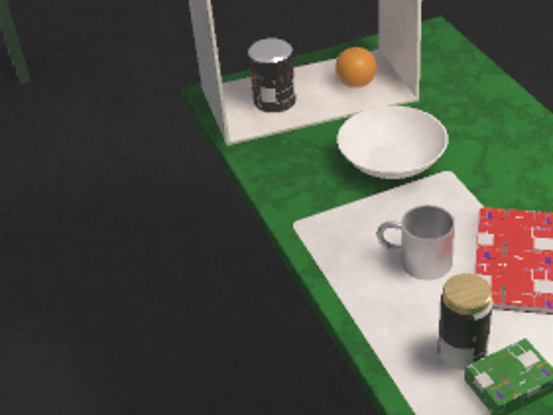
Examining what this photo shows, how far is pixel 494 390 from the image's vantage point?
1119mm

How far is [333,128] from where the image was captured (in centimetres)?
159.3

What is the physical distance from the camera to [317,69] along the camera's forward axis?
1.73 meters

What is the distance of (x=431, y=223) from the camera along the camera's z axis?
4.358 feet

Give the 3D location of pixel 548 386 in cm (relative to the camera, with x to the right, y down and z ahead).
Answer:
(33.3, 22.0, 112.8)

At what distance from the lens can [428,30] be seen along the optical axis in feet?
5.95

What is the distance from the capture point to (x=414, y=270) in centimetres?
130.3

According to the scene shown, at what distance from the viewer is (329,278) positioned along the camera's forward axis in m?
1.32

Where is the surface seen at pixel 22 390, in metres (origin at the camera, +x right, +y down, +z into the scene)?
(-0.575, 0.417, 2.218)

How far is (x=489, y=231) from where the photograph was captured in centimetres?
135.2

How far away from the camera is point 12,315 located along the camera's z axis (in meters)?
2.40
